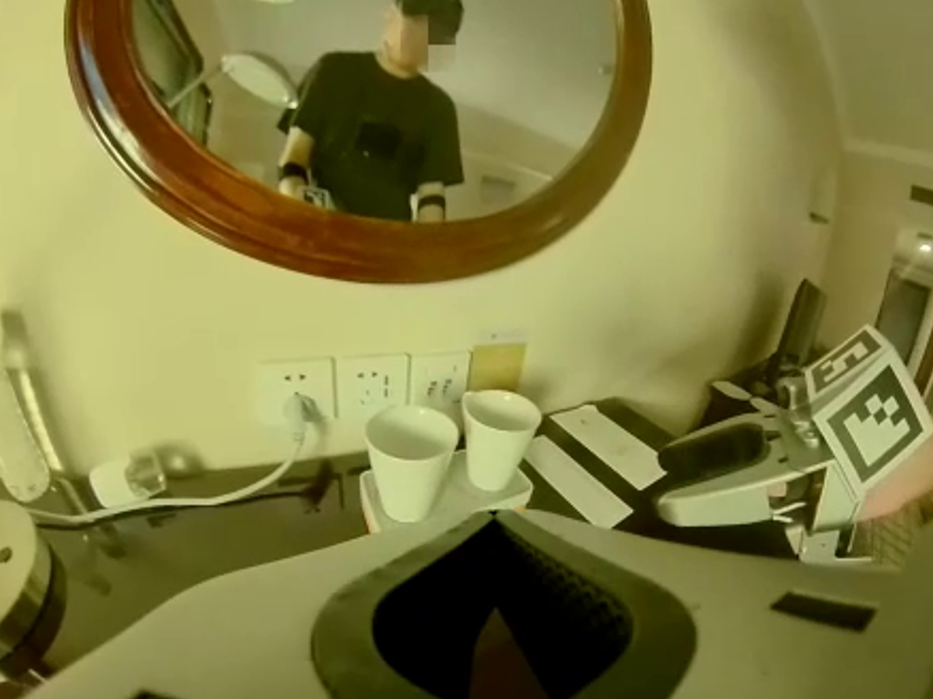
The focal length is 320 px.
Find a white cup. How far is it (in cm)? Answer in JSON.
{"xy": [414, 442], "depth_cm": 31.1}
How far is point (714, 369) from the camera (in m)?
1.06
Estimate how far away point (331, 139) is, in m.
0.28
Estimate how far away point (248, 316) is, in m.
0.30
